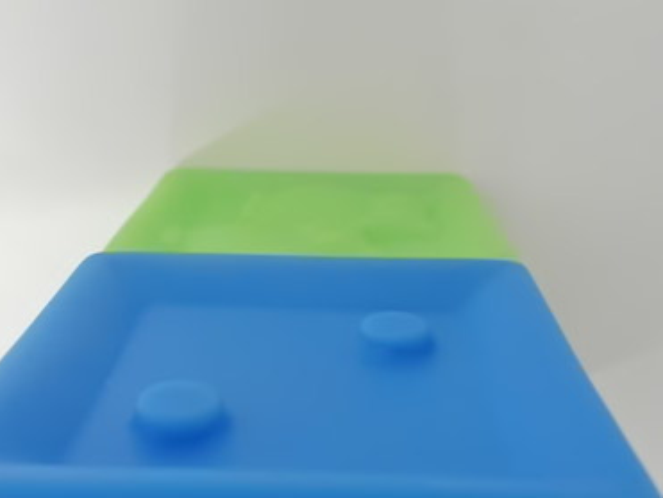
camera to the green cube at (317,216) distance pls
0.135 meters.
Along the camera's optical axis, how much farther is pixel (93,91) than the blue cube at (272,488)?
0.095 meters.
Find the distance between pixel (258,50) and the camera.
0.156 meters.
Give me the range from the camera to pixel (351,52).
0.156 meters.
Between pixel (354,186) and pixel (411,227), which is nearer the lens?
Pixel (411,227).
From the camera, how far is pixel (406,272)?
0.104 meters.
